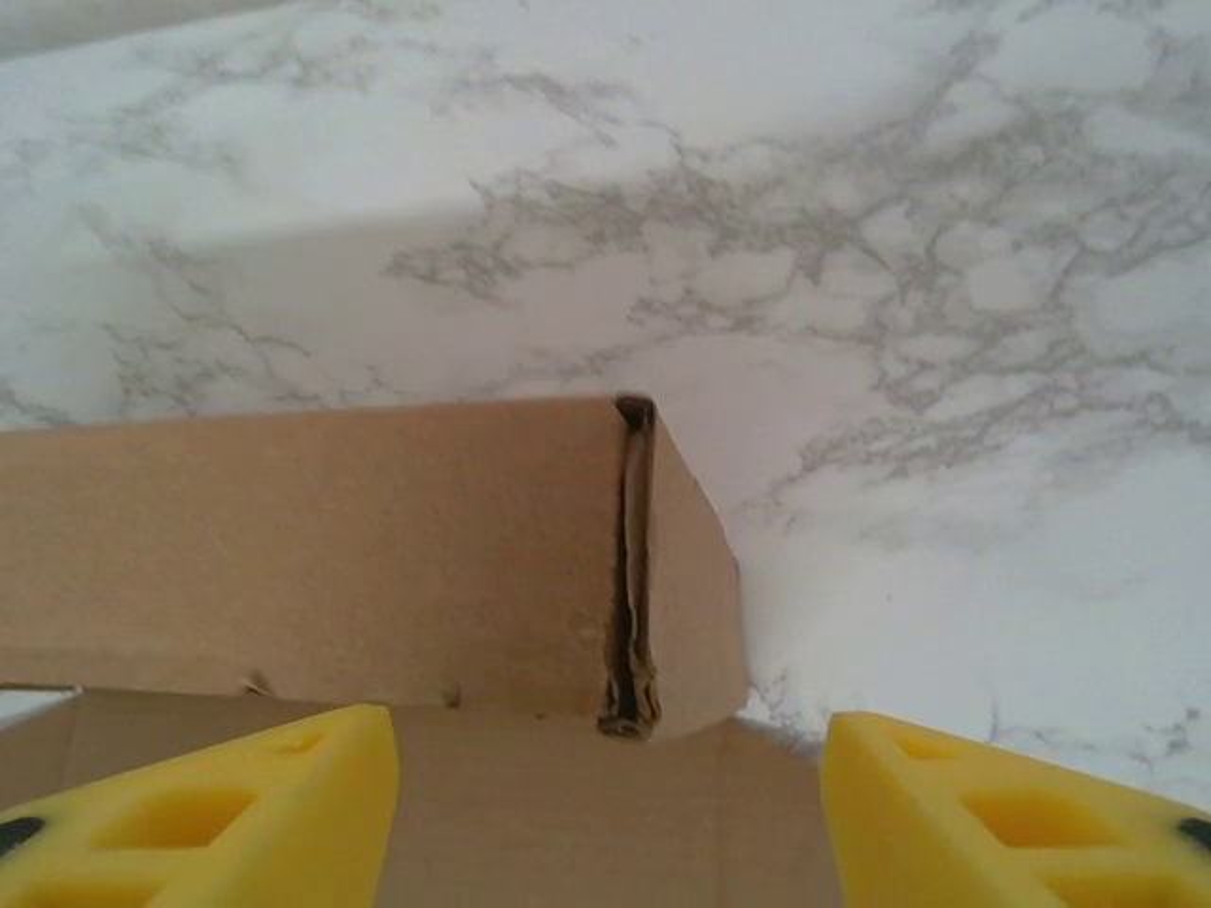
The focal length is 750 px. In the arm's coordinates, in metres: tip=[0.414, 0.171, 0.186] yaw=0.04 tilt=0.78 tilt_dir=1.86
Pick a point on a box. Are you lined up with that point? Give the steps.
Box: pixel (502, 572)
Spot straight below the gripper: (626, 744)
Gap right in the picture ~ -0.017 m
Gap up in the picture ~ 0.023 m
Picture right, in the arm's axes = (cos(yaw), sin(yaw)) = (cos(0.04), sin(0.04)) = (0.999, 0.040)
Picture up, in the arm's axes = (-sin(yaw), cos(yaw)) = (-0.040, 0.999)
Move = gap right * picture right + gap up * picture up = -0.017 * (0.999, 0.040) + 0.023 * (-0.040, 0.999) = (-0.018, 0.022) m
Goal = tip + move = (0.414, 0.171) + (-0.018, 0.022) = (0.396, 0.193) m
Distance to move = sqrt((-0.018)**2 + 0.022**2) = 0.028 m
Lined up (within 0.02 m)? 0.028 >= 0.02, so no
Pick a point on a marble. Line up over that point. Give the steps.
Marble: pixel (890, 241)
Spot straight below the gripper: (626, 744)
Gap right in the picture ~ 0.068 m
Gap up in the picture ~ 0.172 m
Picture right, in the arm's axes = (cos(yaw), sin(yaw)) = (cos(0.04), sin(0.04)) = (0.999, 0.040)
Picture up, in the arm's axes = (-sin(yaw), cos(yaw)) = (-0.040, 0.999)
Move = gap right * picture right + gap up * picture up = 0.068 * (0.999, 0.040) + 0.172 * (-0.040, 0.999) = (0.061, 0.175) m
Goal = tip + move = (0.414, 0.171) + (0.061, 0.175) = (0.475, 0.346) m
Distance to move = sqrt(0.061**2 + 0.175**2) = 0.185 m
Lined up already (within 0.02 m)? 0.185 >= 0.02, so no
